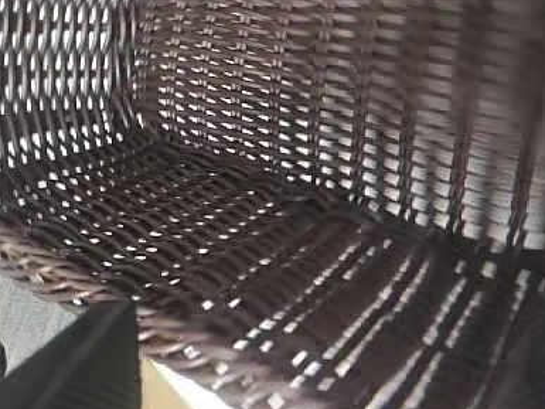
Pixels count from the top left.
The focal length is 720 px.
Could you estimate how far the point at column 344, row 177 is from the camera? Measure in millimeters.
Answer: That's 326 mm.
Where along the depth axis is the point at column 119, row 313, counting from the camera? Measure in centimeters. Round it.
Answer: It's 11 cm away.
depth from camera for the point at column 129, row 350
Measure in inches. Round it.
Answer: It's 5 in away.
